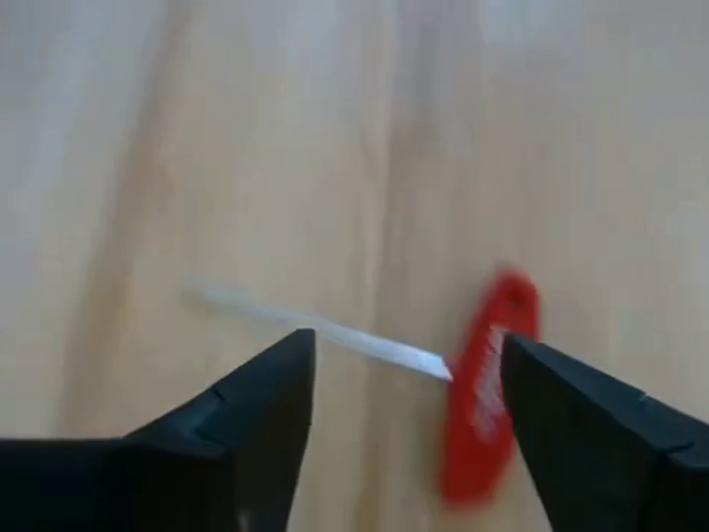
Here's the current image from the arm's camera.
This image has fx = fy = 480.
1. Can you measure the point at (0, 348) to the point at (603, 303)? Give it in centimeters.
roughly 22.1 centimeters
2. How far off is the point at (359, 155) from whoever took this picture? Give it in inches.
roughly 7.7 inches
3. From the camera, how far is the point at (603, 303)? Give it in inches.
roughly 6.8 inches
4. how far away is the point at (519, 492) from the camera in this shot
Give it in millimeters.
roughly 153 millimeters
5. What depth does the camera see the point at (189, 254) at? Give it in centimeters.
roughly 18.3 centimeters
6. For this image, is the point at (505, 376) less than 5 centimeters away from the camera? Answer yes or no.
no
